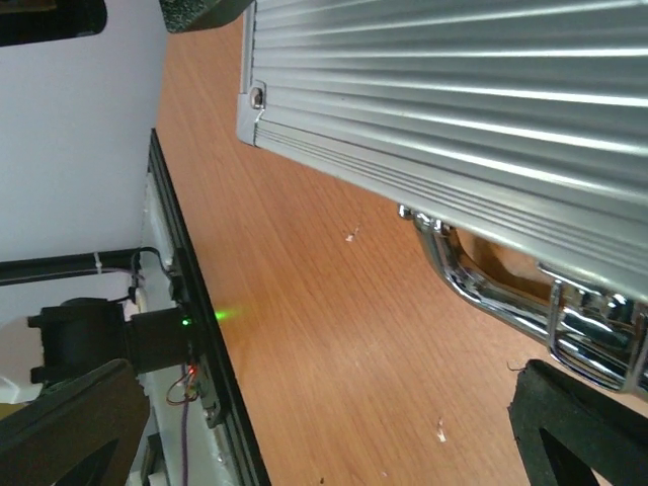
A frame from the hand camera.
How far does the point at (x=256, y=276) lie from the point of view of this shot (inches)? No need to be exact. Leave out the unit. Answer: 11
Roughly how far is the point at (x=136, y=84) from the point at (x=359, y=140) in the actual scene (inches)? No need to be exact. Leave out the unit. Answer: 21
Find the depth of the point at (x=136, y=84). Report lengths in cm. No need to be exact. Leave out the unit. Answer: 51
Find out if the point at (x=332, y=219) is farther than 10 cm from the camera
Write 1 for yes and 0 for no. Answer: 1
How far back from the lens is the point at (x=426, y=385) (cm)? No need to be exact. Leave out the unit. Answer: 16
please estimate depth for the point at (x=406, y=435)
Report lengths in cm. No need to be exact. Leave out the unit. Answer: 17
